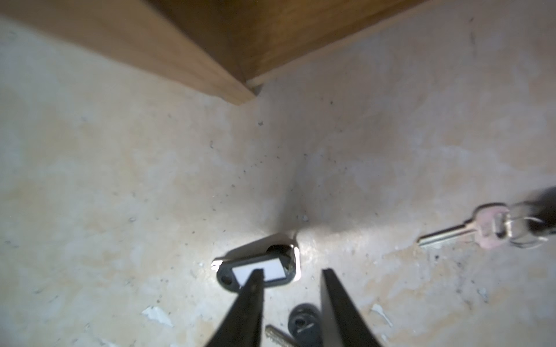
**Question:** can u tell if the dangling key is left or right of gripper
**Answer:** right

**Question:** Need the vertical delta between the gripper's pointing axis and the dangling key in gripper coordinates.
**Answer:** 1.0 cm up

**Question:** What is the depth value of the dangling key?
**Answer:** 11.3 cm

